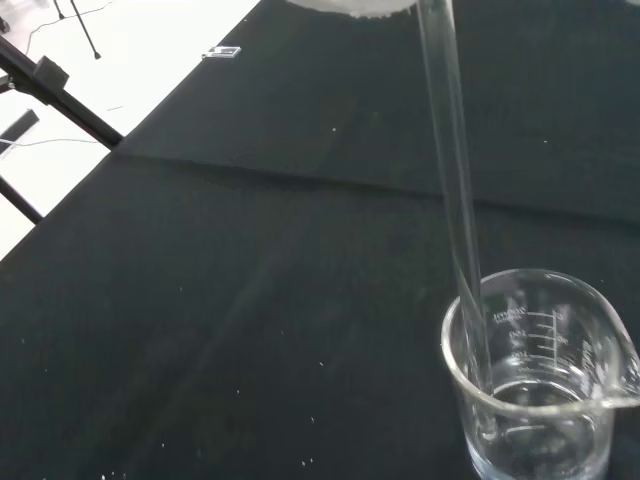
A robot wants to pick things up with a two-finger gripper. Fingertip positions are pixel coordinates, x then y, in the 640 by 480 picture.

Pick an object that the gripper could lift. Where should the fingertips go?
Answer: [[428, 200], [487, 192]]

